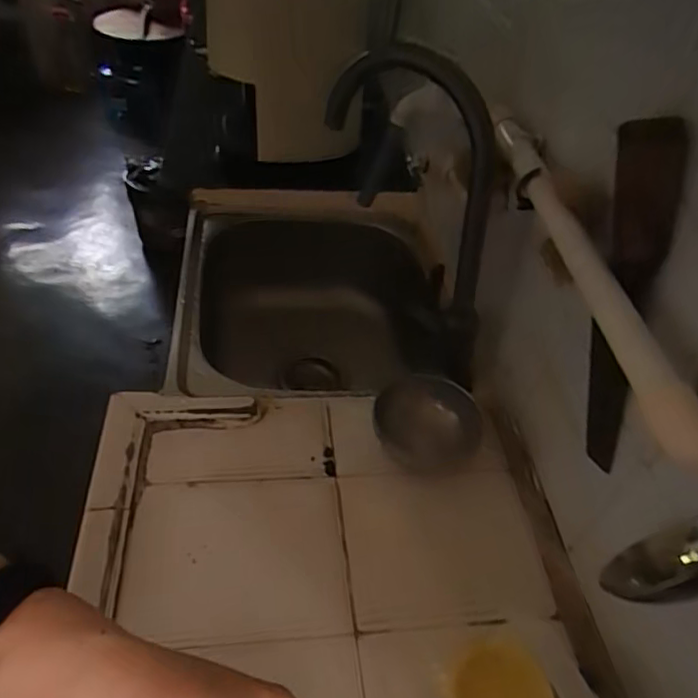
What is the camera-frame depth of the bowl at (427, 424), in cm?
60.7
